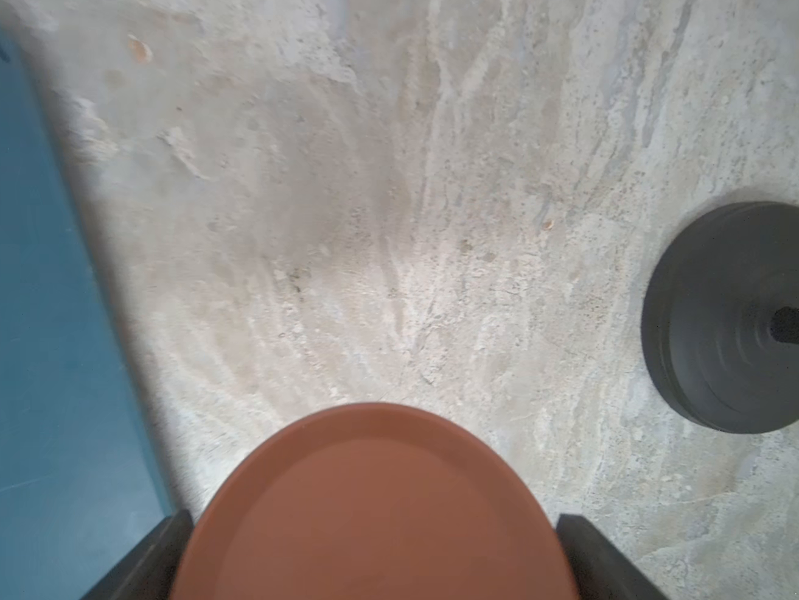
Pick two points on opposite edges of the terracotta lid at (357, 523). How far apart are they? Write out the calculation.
Physical size ≈ 6.7 cm
Edges: (198, 523), (548, 523)
Apparent size = 548 - 198 = 350 px
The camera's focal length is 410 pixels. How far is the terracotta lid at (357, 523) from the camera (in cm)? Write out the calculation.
Distance = focal length · physical size / apparent size = 410 · 6.7 / 350 = 7.8 cm
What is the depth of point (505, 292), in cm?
20.8
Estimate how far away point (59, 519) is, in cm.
18.9
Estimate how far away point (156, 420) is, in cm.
19.3
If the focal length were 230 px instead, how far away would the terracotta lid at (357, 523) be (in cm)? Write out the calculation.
Distance = focal length · physical size / apparent size = 230 · 6.7 / 350 = 4.4 cm
